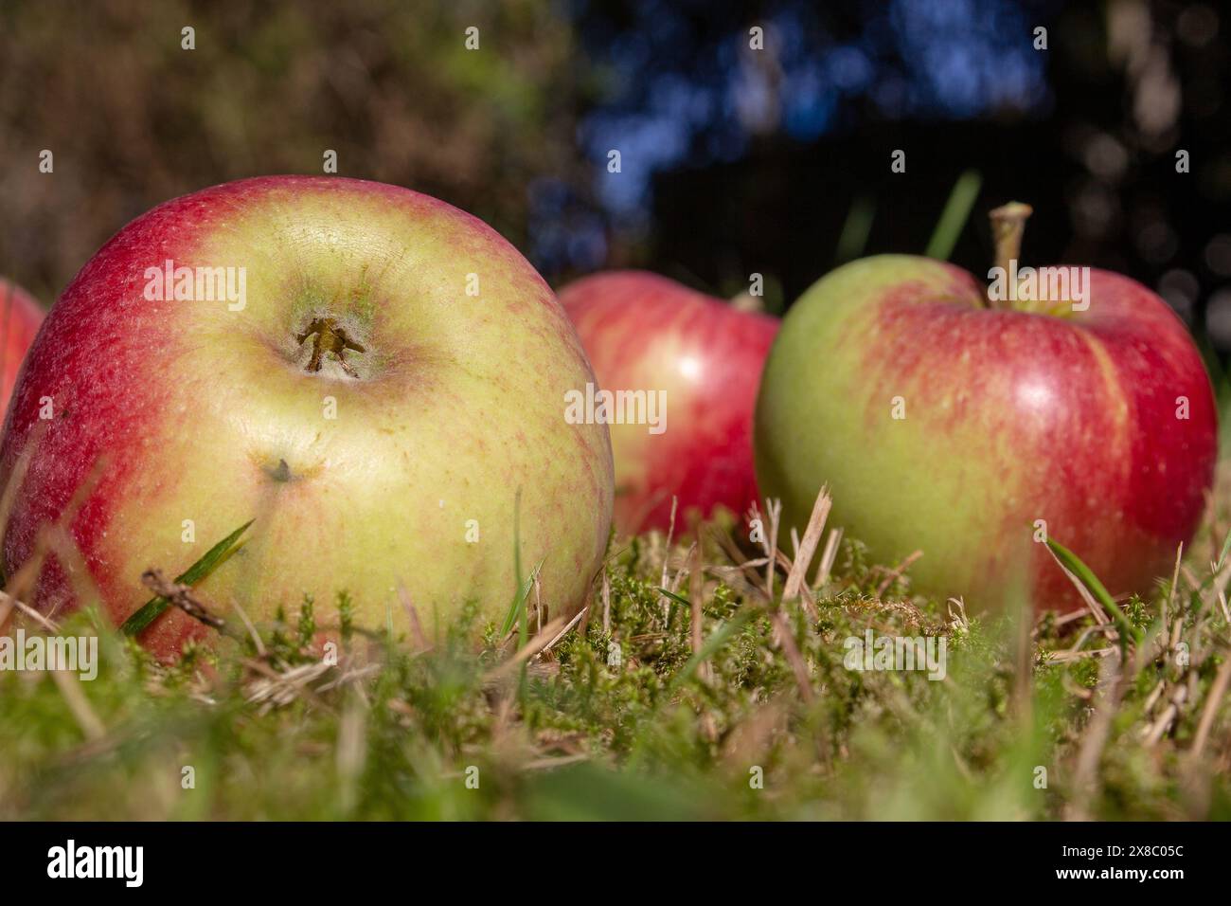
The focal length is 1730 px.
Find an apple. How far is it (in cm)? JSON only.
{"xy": [991, 423], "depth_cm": 27.5}
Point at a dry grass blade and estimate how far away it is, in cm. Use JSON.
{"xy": [808, 544], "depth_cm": 25.6}
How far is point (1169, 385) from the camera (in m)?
0.282
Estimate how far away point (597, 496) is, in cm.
25.1
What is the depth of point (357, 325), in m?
0.249
